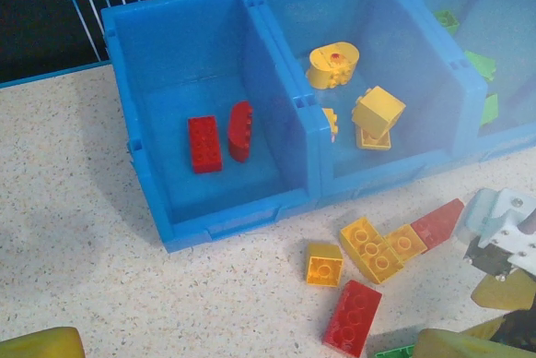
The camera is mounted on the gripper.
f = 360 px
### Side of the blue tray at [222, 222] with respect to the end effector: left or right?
left

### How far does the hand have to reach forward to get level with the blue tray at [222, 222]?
about 220 mm

